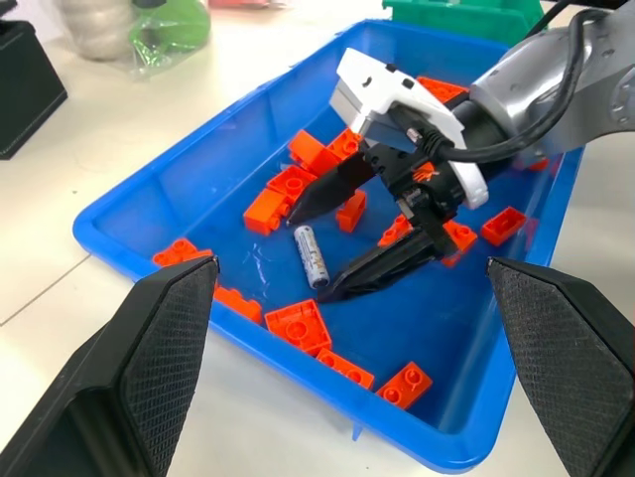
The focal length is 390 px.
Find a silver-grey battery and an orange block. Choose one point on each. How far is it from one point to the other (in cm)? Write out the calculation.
Silver-grey battery: pixel (316, 270), depth ≈ 24.2 cm
Orange block: pixel (407, 387), depth ≈ 19.7 cm
Gap in the image plane ≈ 7.2 cm
Depth gap = 24.2 - 19.7 = 4.5 cm
Straight-line distance = √(gap in the image plane² + depth gap²) = √(7.2² + 4.5²) = 8.5 cm
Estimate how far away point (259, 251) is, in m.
0.270
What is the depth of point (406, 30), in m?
0.374
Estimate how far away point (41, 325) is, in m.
0.244
